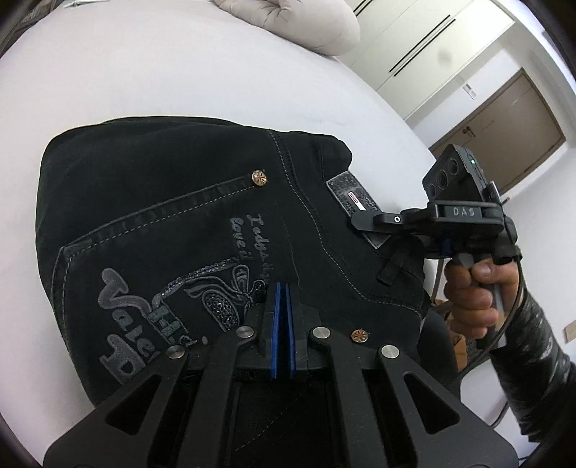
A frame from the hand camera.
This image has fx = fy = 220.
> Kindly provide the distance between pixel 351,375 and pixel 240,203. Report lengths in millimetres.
135 millimetres.
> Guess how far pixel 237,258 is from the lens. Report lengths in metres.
0.144 metres.
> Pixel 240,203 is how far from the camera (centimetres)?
16.2 centimetres.
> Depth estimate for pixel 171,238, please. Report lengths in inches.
5.0 inches.
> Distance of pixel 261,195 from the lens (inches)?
6.9 inches.
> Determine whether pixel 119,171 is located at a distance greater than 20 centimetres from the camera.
Nope.
